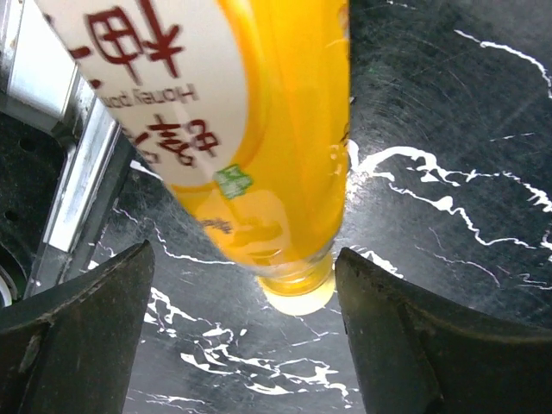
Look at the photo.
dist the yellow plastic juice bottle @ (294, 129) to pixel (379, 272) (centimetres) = 6.0
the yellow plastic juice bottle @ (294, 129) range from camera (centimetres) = 7.4
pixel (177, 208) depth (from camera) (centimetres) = 16.2
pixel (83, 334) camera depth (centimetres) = 8.6
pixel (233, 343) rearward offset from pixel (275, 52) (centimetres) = 15.6
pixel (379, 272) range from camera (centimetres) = 11.4
